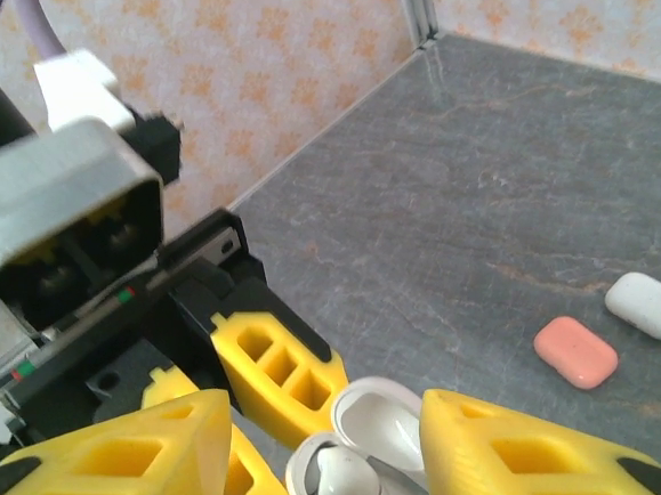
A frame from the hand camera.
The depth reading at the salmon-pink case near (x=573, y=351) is 0.37 m.
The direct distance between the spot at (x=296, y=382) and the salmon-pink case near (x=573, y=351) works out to 0.32 m.
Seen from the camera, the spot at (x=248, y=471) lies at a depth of 0.12 m.
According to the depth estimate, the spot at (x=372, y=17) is 0.76 m from the camera.
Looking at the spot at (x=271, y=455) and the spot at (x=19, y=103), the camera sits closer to the spot at (x=271, y=455).
